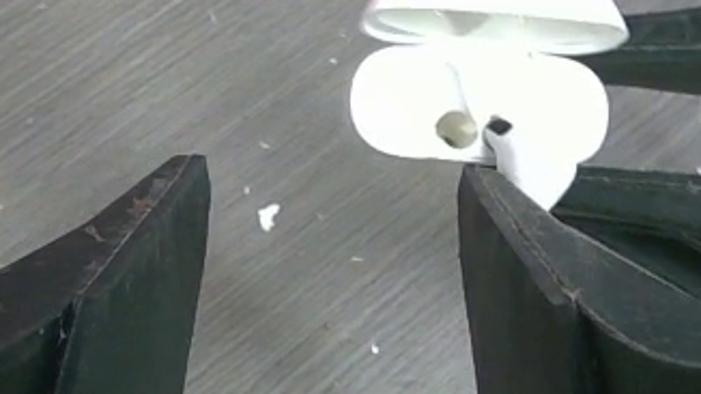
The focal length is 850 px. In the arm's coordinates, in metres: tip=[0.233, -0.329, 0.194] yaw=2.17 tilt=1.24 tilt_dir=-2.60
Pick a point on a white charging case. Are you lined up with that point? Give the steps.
White charging case: pixel (482, 18)
Going straight down, the gripper lands at: (250, 285)
Gap right in the picture: about 0.023 m
Gap up in the picture: about 0.024 m
Picture right, in the arm's axes = (cos(yaw), sin(yaw)) = (cos(2.17), sin(2.17)) = (-0.564, 0.826)
Picture up, in the arm's axes = (-sin(yaw), cos(yaw)) = (-0.826, -0.564)
Move = gap right * picture right + gap up * picture up = 0.023 * (-0.564, 0.826) + 0.024 * (-0.826, -0.564) = (-0.033, 0.005) m
Target = tip + move = (0.233, -0.329) + (-0.033, 0.005) = (0.200, -0.324) m
Length of the move = sqrt((-0.033)^2 + 0.005^2) = 0.033 m
Lined up (within 0.02 m)? 0.033 >= 0.02, so no
